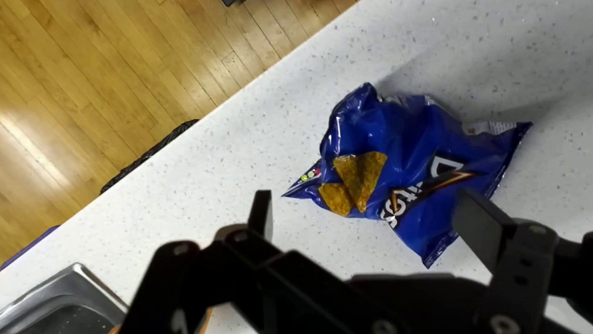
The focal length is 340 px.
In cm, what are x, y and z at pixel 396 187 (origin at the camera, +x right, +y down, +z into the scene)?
(6.8, 1.4, 23.9)

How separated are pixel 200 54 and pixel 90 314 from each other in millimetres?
982

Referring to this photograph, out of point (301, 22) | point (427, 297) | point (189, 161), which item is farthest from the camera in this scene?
point (301, 22)

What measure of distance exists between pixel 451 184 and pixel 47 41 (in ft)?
4.927

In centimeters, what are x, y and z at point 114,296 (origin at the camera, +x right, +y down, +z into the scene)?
(-21.8, 15.1, 40.0)

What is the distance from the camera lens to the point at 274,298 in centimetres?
9.6

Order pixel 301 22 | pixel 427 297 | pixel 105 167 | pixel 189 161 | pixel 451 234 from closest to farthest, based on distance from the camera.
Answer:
pixel 427 297
pixel 451 234
pixel 189 161
pixel 301 22
pixel 105 167

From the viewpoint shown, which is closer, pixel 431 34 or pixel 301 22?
pixel 431 34

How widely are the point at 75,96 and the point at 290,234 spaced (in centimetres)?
133.5

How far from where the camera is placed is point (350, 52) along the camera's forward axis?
262 mm

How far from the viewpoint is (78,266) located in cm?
38.9

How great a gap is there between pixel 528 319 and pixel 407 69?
22.0cm

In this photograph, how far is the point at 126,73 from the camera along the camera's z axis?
1.250 metres

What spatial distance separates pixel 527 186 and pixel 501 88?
0.086 m

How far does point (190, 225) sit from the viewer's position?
1.133 ft

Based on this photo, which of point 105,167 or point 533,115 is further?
point 105,167

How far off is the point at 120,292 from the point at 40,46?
4.156 ft

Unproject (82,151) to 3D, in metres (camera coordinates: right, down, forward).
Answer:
(-0.887, -0.066, 1.394)

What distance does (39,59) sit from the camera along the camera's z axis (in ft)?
4.138

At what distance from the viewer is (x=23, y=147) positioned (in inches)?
56.12

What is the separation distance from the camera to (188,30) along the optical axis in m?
1.180

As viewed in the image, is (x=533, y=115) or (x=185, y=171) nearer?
(x=533, y=115)

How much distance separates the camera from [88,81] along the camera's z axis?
1.276 meters
